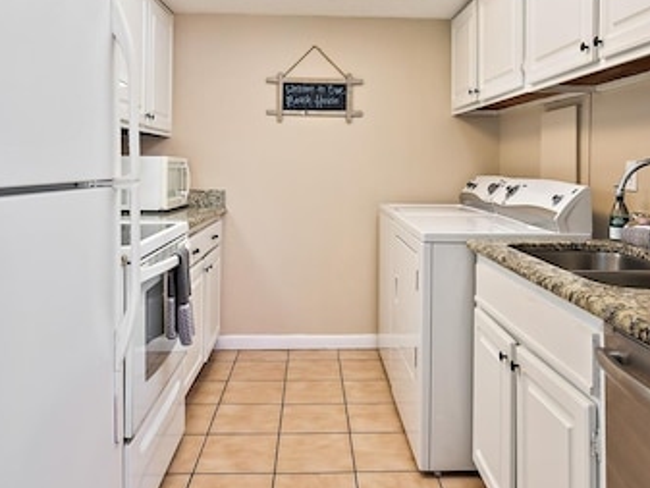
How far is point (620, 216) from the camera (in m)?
1.962
